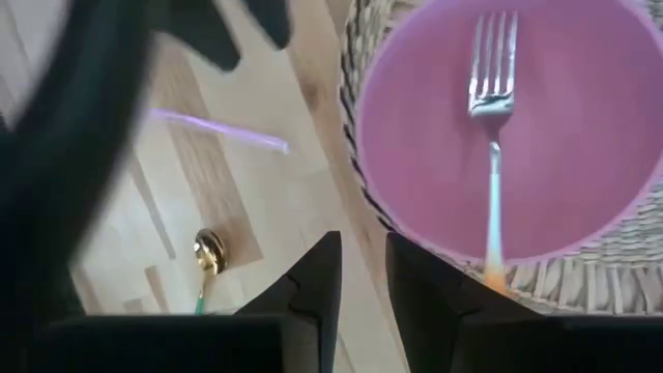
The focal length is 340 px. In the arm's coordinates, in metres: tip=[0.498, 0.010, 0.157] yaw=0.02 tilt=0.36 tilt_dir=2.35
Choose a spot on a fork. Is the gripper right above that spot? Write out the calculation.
Fork: at (491, 93)
Where the gripper would land: (390, 202)
Error right in the picture ≈ 0.058 m
Error up in the picture ≈ 0.066 m
Picture right, in the arm's axes = (cos(yaw), sin(yaw)) = (cos(0.02), sin(0.02)) = (1.000, 0.020)
Picture up, in the arm's axes = (-sin(yaw), cos(yaw)) = (-0.020, 1.000)
Move = error right × picture right + error up × picture up = 0.058 × (1.000, 0.020) + 0.066 × (-0.020, 1.000) = (0.057, 0.067) m
Goal = tip + move = (0.498, 0.010) + (0.057, 0.067) = (0.555, 0.077) m
Distance to move = √(0.057² + 0.067²) = 0.088 m
Lined up (within 0.02 m)? 0.088 ≥ 0.02, so no
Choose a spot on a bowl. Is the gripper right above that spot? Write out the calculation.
Bowl: at (581, 135)
Where the gripper would land: (390, 202)
Error right in the picture ≈ 0.108 m
Error up in the picture ≈ 0.040 m
Picture right, in the arm's axes = (cos(yaw), sin(yaw)) = (cos(0.02), sin(0.02)) = (1.000, 0.020)
Picture up, in the arm's axes = (-sin(yaw), cos(yaw)) = (-0.020, 1.000)
Move = error right × picture right + error up × picture up = 0.108 × (1.000, 0.020) + 0.040 × (-0.020, 1.000) = (0.107, 0.042) m
Goal = tip + move = (0.498, 0.010) + (0.107, 0.042) = (0.605, 0.052) m
Distance to move = √(0.107² + 0.042²) = 0.115 m
Lined up (within 0.02 m)? 0.115 ≥ 0.02, so no
